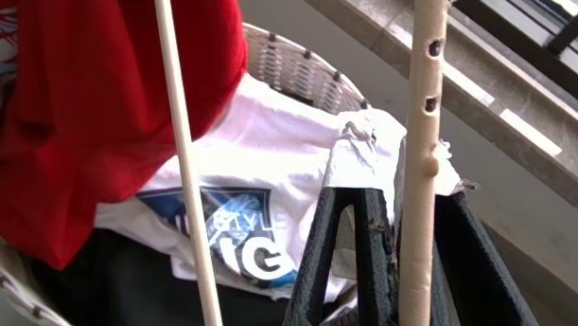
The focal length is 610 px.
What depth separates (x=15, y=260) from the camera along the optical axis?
0.54m

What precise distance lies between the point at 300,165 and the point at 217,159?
76 mm

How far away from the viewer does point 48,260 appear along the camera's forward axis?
19.99 inches

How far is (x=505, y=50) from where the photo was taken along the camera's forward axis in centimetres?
80.4

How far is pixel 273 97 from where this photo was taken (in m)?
0.59

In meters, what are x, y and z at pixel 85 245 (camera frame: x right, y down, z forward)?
(-0.174, 0.072, 0.543)

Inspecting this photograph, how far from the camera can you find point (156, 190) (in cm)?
52.6

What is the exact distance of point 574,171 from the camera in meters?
0.74

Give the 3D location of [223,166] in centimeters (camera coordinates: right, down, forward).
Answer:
(-5.7, 0.3, 55.5)

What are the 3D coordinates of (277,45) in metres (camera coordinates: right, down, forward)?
(-0.010, -0.122, 0.645)

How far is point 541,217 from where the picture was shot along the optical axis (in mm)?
843

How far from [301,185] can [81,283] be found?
0.21m

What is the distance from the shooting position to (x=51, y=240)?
494 mm

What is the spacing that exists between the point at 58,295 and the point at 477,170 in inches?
22.08

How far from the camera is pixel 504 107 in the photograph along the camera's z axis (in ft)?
2.50

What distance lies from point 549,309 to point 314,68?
1.999 feet

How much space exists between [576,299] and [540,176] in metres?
0.27
